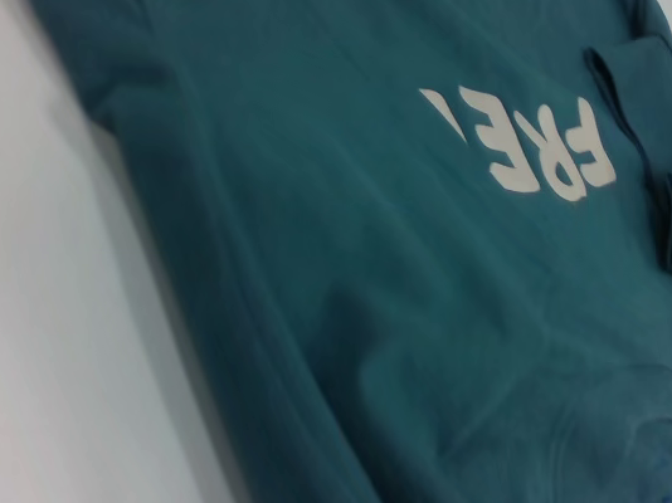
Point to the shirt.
(x=346, y=337)
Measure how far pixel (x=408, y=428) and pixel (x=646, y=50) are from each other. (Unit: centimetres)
34.7 centimetres
